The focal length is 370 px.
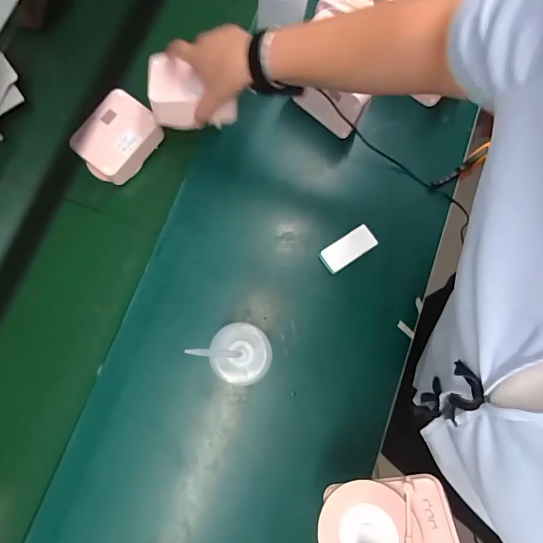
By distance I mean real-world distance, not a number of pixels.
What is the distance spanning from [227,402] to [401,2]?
53.3 cm

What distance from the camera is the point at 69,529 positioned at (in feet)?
1.64

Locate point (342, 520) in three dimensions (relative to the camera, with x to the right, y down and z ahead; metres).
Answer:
(0.073, 0.261, 0.380)

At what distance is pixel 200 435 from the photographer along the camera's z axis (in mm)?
537

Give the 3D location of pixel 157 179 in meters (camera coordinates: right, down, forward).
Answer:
(-0.204, -0.163, 0.660)

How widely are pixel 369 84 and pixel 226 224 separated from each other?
0.31m

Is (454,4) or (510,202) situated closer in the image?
(510,202)

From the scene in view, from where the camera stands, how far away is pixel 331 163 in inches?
27.35

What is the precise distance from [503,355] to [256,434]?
15.19 inches

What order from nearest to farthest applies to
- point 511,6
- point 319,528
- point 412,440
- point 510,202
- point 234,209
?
point 510,202 < point 511,6 < point 319,528 < point 412,440 < point 234,209

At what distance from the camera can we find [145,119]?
1.970 feet

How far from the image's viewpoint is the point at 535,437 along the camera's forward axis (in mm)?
228

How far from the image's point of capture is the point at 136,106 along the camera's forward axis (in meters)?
0.60

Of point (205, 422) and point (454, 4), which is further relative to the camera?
point (205, 422)

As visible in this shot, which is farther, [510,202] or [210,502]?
[210,502]

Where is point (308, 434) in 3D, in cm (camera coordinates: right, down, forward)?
(5.5, 24.4, 54.7)

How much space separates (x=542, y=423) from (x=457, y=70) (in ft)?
0.99

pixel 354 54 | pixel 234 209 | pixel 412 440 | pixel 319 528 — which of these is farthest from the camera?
pixel 234 209

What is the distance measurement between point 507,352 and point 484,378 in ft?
0.10

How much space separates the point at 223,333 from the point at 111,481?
308 mm

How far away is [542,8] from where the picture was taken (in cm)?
26.1

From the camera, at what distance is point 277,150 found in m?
0.68

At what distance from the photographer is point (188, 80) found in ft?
1.80
